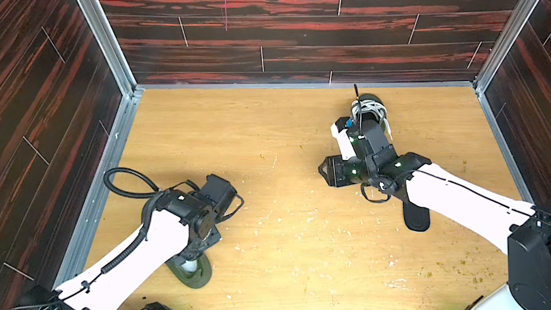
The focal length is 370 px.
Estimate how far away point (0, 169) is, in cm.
70.9
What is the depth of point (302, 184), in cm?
100.0
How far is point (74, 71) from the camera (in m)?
0.958
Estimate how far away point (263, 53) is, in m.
1.145
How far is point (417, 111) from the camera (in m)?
1.151
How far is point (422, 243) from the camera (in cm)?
89.7
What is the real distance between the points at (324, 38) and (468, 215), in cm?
69.7
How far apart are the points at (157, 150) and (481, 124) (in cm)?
98.0
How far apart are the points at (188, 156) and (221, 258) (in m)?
0.319
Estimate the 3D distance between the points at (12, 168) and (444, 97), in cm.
116.8
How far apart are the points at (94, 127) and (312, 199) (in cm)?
65.9
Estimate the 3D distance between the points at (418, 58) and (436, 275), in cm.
64.9
